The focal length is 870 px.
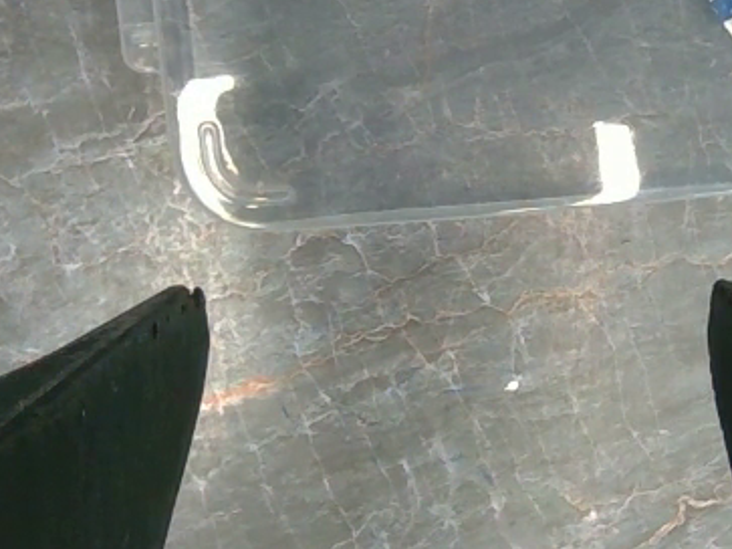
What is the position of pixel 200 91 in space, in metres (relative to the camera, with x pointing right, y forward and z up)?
(-0.050, 0.270, 0.056)

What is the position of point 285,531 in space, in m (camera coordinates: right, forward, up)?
(-0.026, 0.306, -0.086)

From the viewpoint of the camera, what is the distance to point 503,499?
30.8cm

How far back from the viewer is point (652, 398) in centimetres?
30.2

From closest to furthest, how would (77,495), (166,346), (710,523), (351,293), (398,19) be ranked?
1. (77,495)
2. (166,346)
3. (398,19)
4. (351,293)
5. (710,523)

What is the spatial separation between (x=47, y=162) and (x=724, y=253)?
0.728 feet

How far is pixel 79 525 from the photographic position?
0.349 feet

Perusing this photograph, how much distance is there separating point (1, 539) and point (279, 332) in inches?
7.87

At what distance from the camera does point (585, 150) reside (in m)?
0.279

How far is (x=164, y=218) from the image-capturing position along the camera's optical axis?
27.9 cm

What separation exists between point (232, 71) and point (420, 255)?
0.083 meters

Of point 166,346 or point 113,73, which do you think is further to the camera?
point 113,73

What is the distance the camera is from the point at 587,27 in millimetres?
269

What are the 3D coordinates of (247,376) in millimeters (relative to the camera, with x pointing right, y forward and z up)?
(-37, 292, -32)

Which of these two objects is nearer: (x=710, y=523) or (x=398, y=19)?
(x=398, y=19)

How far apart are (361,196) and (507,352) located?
72mm

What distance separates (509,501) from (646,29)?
0.550ft

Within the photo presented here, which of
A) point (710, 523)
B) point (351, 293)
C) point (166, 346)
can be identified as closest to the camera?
point (166, 346)

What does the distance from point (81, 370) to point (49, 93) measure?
18.2 cm

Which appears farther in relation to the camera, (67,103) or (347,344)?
(347,344)

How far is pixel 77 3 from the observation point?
10.32 inches

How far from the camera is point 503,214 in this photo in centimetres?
28.3

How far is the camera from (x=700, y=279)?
0.292m
